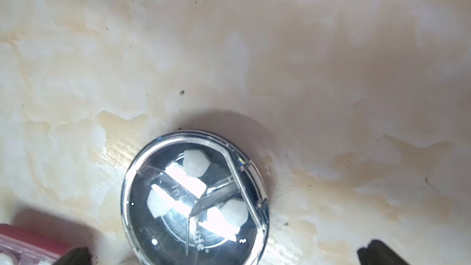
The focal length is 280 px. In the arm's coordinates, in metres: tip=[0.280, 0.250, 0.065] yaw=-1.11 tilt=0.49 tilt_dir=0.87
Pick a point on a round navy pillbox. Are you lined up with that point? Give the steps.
Round navy pillbox: at (174, 251)
Spot straight below the gripper: (249, 213)
Offset right in the image ≈ -0.039 m
Offset up in the image ≈ -0.022 m
Image right, in the arm's axes = (cos(yaw), sin(yaw)) = (cos(-1.11), sin(-1.11)) = (0.445, -0.896)
Image up, in the arm's axes = (-sin(yaw), cos(yaw)) = (0.896, 0.445)
Move = offset right × image right + offset up × image up = -0.039 × (0.445, -0.896) + (-0.022) × (0.896, 0.445) = (-0.037, 0.025) m
Goal = tip + move = (0.280, 0.250) + (-0.037, 0.025) = (0.243, 0.275) m
Length of the move = √((-0.037)² + 0.025²) = 0.045 m
Lined up (within 0.02 m)? 0.045 ≥ 0.02, so no
